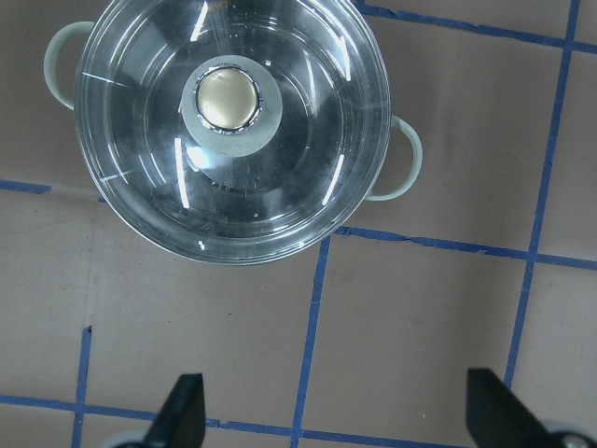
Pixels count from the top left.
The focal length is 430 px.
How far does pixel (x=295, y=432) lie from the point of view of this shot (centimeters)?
49.6
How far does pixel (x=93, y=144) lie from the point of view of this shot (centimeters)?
33.3
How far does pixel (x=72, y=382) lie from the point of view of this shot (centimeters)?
48.2
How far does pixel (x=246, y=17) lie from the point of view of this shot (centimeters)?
38.0
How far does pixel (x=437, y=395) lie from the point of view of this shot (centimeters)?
49.9
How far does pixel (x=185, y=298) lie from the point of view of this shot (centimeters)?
47.9
